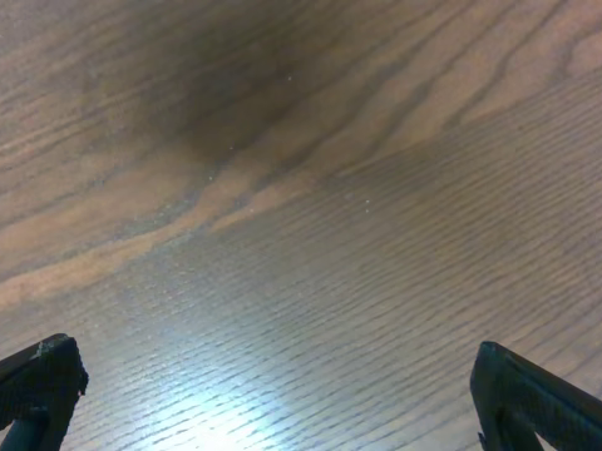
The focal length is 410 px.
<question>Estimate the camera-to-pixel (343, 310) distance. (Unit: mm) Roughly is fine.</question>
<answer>Estimated at 225 mm.</answer>
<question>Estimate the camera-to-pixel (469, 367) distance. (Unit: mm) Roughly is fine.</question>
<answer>Estimated at 232 mm.</answer>
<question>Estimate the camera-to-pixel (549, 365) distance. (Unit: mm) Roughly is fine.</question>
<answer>Estimated at 237 mm.</answer>
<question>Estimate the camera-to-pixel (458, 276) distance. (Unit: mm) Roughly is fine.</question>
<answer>Estimated at 232 mm.</answer>
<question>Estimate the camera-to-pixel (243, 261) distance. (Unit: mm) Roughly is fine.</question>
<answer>Estimated at 219 mm.</answer>
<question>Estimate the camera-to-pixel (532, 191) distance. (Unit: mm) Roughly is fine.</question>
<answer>Estimated at 237 mm.</answer>
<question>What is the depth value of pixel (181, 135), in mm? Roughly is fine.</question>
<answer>Estimated at 216 mm.</answer>
